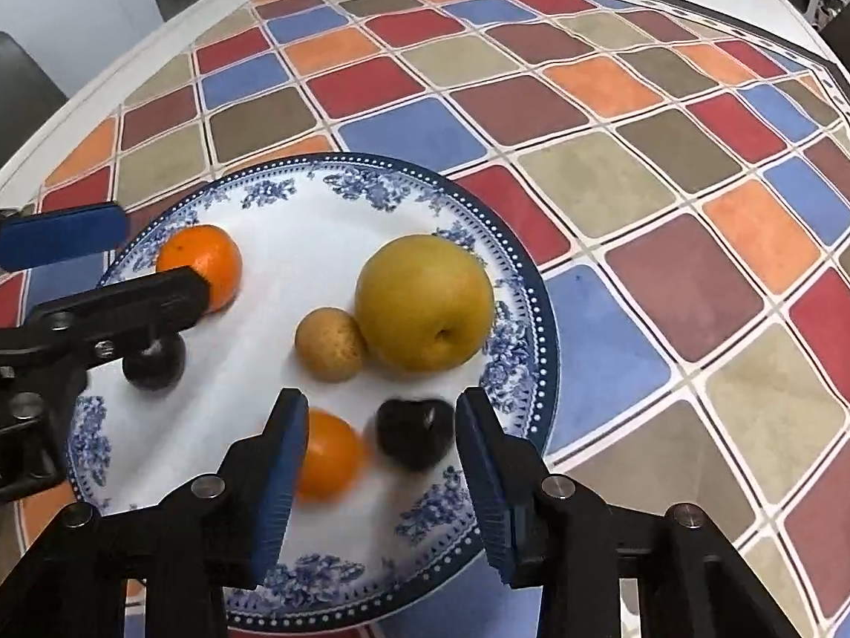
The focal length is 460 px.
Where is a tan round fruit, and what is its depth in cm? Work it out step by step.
Pixel: (331, 347)
Opposite edges: (314, 309), (344, 379)
Apparent size = √((344 - 314)² + (379 - 309)²) = 76 px
Real size ≈ 2.8 cm
Depth = focal length × real size / apparent size = 460 × 2.8 / 76 = 16.9 cm
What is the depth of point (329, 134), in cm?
27.1
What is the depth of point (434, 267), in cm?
14.7
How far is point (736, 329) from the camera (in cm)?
16.3
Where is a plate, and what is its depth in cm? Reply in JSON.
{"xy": [306, 220], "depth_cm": 22.2}
